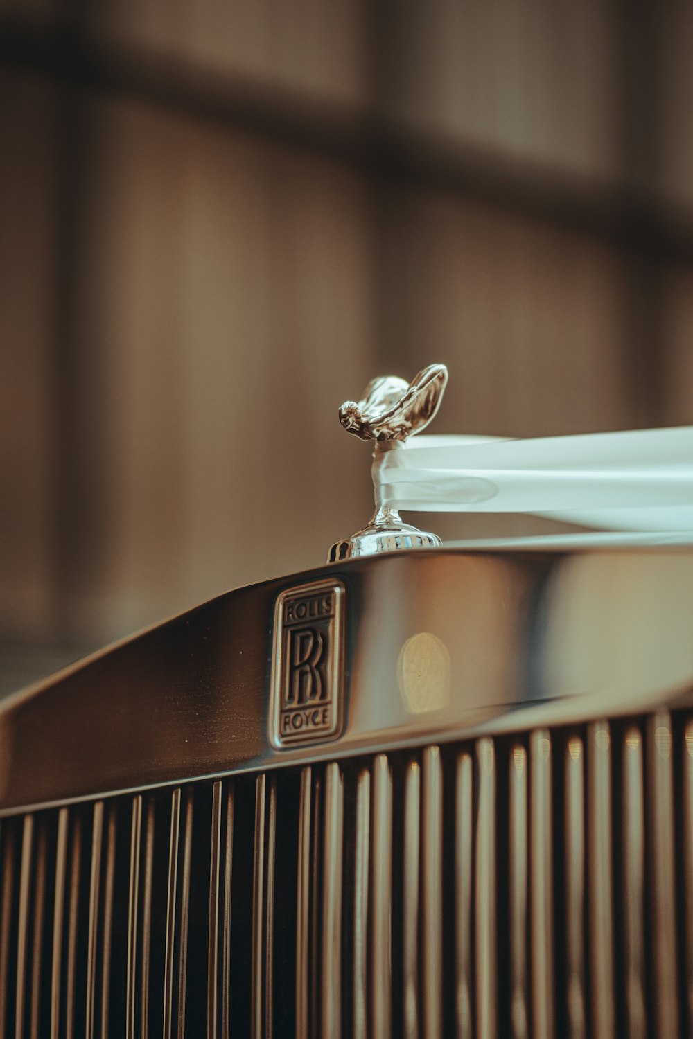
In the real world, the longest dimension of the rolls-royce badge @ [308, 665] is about 78 millimeters.
